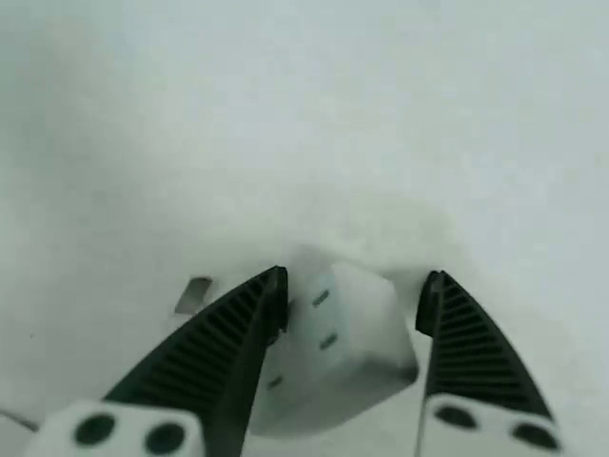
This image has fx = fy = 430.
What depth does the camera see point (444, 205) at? 11.8 cm.
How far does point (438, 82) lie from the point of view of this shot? 10.5 cm.
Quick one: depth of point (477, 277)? 12.7 cm.
